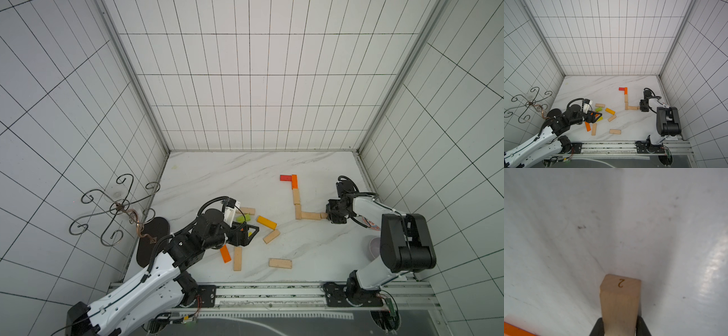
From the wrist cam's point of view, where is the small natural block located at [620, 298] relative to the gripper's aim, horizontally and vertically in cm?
left 0.0 / up 3.9
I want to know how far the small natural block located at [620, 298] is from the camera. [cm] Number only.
6.7
